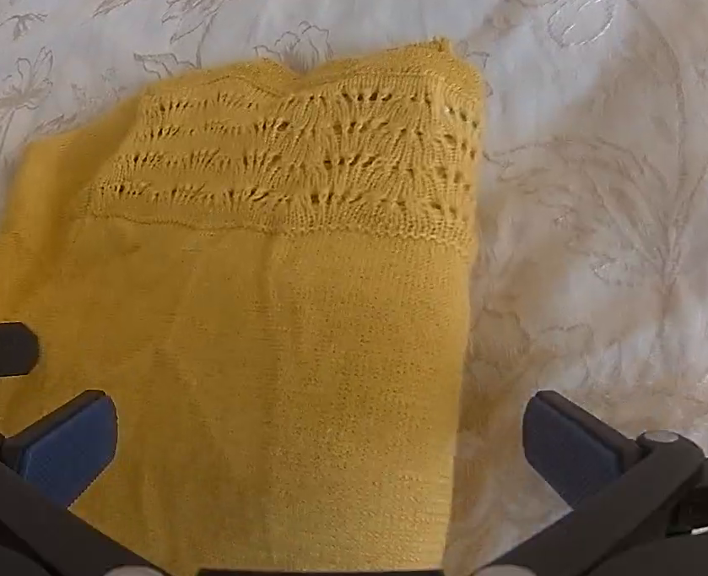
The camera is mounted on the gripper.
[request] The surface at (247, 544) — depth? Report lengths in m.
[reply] Close to 0.169 m.
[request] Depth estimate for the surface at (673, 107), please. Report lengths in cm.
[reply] About 16.7 cm.
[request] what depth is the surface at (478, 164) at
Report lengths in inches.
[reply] 7.4 in from the camera.
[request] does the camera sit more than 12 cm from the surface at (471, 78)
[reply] Yep.
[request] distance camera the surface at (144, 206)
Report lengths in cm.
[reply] Depth: 23.8 cm.
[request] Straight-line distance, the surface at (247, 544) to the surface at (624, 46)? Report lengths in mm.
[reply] Somewhere around 193 mm.
